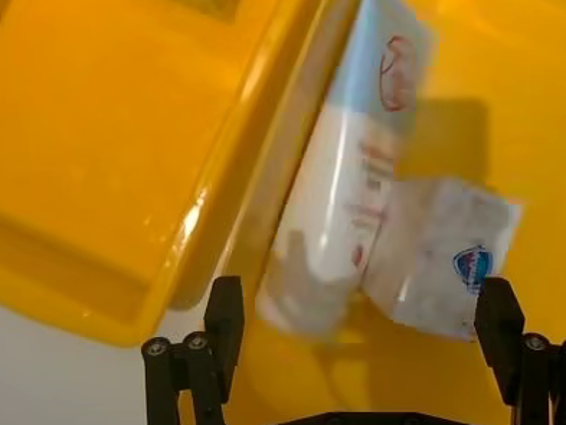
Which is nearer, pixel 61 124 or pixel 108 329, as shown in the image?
pixel 108 329

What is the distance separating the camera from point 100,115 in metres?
0.335

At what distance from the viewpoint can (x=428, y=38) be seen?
29.1cm

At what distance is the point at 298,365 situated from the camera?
336 millimetres

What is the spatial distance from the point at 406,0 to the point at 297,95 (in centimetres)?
13.7

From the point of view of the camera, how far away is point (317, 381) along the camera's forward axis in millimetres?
337

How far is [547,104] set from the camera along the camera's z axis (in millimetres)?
318

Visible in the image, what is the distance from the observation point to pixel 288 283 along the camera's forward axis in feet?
0.952

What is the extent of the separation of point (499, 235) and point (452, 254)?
2.4cm

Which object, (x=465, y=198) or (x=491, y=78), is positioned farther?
(x=491, y=78)

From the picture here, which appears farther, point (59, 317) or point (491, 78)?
point (491, 78)

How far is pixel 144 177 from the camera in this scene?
333mm

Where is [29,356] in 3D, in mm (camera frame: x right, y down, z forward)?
(-147, 83, 345)

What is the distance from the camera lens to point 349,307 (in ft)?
1.087

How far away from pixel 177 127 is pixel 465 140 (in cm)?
16.8

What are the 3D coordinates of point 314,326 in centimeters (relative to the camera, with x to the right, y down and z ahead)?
(1.7, 5.9, 29.7)

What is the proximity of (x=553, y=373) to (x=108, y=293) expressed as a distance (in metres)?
0.221
